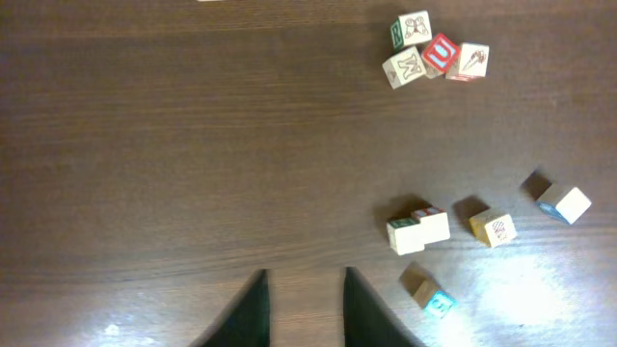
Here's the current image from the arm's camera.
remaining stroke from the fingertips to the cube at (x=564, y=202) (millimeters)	226
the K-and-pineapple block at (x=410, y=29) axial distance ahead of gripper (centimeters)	28
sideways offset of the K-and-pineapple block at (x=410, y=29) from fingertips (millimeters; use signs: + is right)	103
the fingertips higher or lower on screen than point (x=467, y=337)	higher
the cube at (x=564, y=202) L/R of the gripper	right
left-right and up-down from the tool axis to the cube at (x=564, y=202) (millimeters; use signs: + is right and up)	285, -109
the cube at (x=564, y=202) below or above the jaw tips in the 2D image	above
